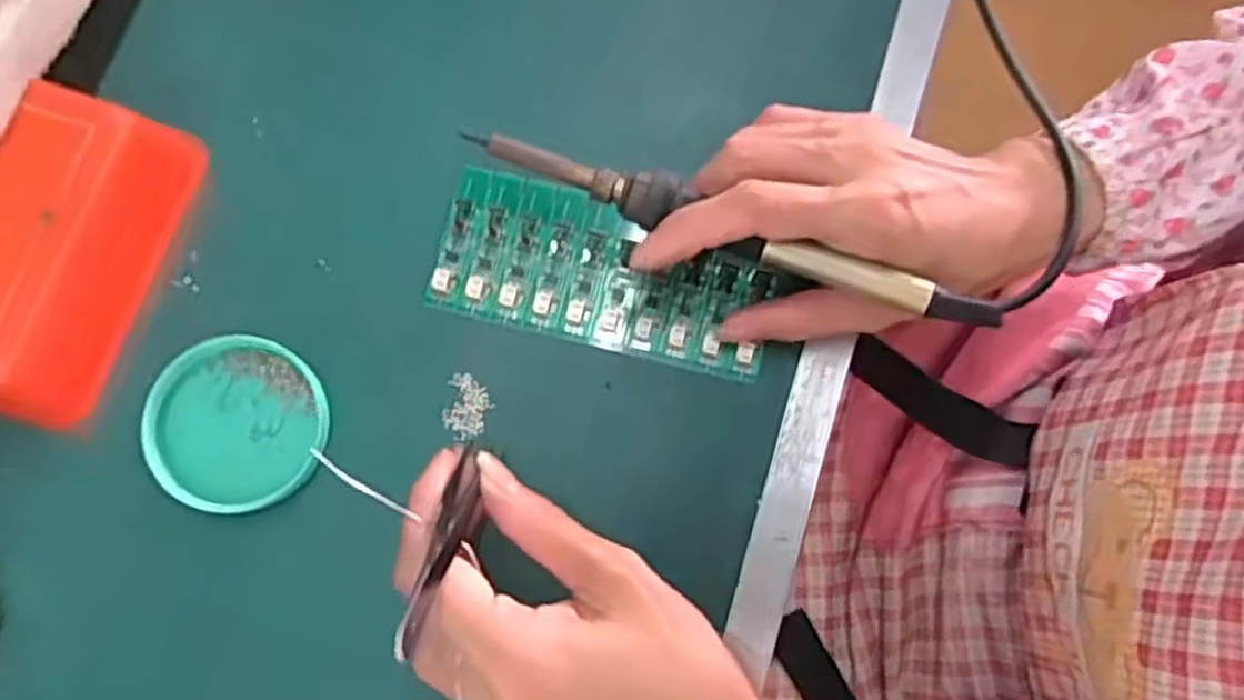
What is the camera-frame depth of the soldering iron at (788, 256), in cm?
32.3
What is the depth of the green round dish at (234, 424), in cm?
34.1
